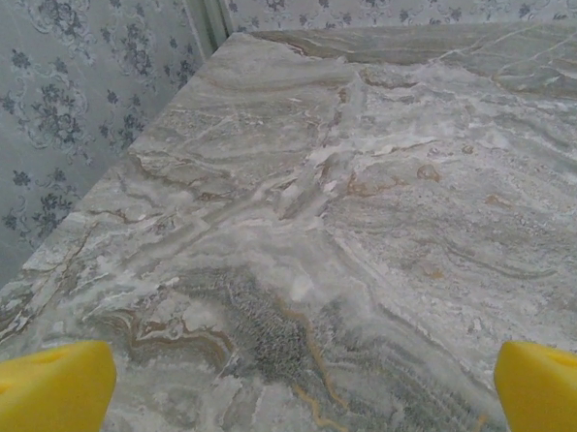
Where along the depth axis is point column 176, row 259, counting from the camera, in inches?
8.8 inches.
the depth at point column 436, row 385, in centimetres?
15.2 centimetres.
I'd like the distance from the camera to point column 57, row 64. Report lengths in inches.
12.1 inches.
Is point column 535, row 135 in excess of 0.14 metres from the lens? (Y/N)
Y.
